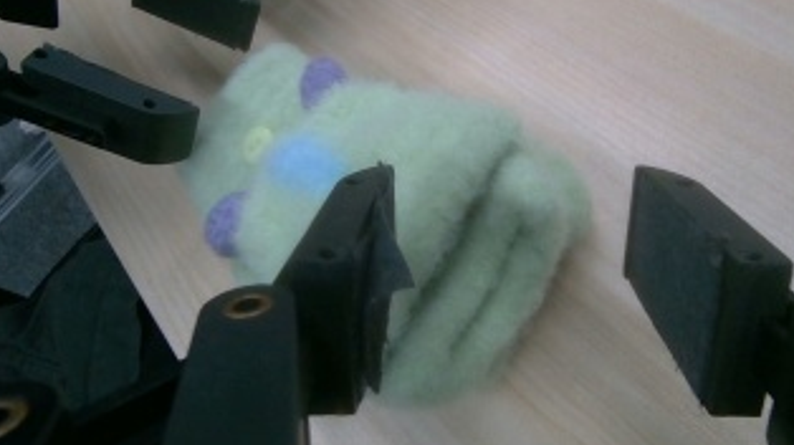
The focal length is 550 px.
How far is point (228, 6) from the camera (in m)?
0.185
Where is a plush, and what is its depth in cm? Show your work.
Location: (304, 125)
Endpoints: (226, 83), (530, 319)
Apparent span = sqrt((530 - 226)^2 + (319 - 83)^2) = 385 px
True span ≈ 11.1 cm
Distance = focal length * true span / apparent span = 550 * 11.1 / 385 = 15.9 cm
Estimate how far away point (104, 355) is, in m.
0.284
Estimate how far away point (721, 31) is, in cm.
16.4
